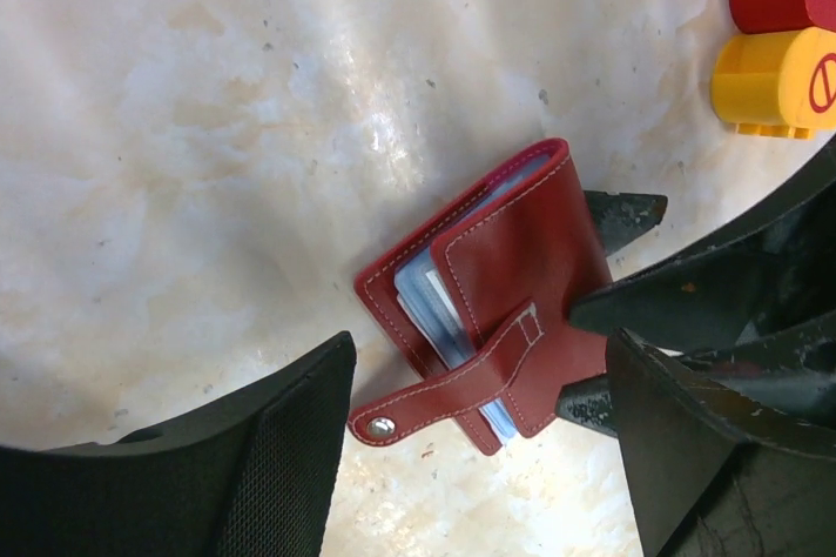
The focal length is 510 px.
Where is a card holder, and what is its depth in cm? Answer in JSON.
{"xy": [518, 257], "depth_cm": 16.9}
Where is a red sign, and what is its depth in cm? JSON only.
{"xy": [826, 80], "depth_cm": 21.2}
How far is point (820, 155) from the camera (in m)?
0.156
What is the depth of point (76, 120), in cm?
11.9
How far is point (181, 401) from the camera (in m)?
0.150
